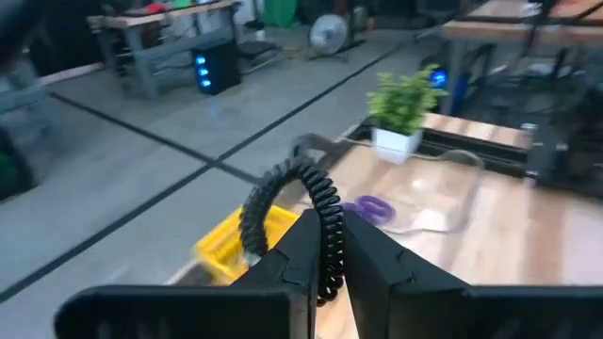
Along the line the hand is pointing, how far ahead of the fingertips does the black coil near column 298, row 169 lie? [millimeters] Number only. 16
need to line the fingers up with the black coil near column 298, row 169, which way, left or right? left
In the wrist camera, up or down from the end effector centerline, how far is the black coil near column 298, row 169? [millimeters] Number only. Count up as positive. 16
